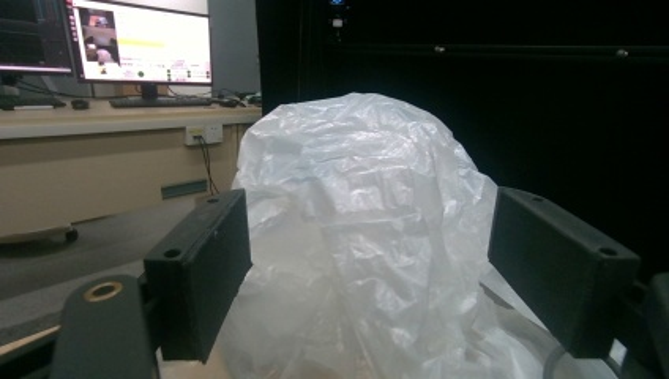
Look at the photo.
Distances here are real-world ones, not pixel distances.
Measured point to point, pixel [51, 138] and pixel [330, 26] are 3.8 feet apart.
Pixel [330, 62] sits 5.1 feet from the camera.
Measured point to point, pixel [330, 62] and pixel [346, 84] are 0.4 feet apart.
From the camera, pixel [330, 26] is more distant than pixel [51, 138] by 0.9 feet.
